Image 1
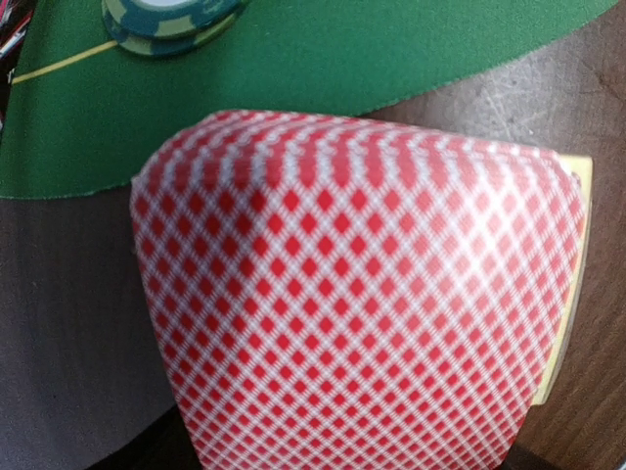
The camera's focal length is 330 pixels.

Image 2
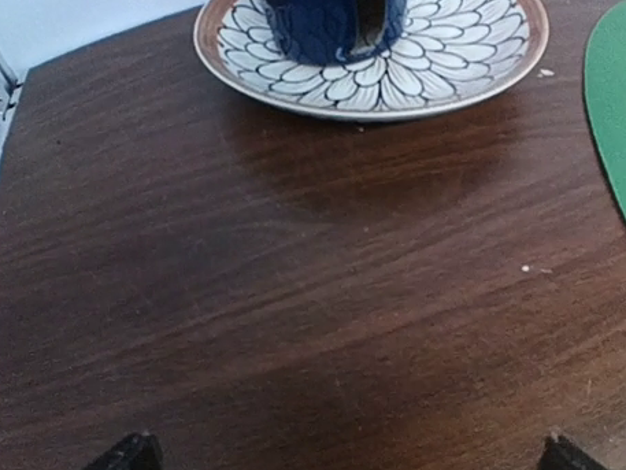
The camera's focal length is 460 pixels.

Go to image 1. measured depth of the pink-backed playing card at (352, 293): 4 centimeters
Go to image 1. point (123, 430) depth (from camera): 10 centimeters
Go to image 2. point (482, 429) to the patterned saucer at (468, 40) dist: 22 centimeters
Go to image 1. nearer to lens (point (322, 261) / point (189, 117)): Point (322, 261)
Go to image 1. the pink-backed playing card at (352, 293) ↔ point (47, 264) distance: 10 centimeters
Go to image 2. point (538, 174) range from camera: 21 centimeters
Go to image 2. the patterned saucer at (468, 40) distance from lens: 25 centimeters
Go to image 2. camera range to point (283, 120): 25 centimeters
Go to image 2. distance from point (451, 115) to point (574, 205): 8 centimeters
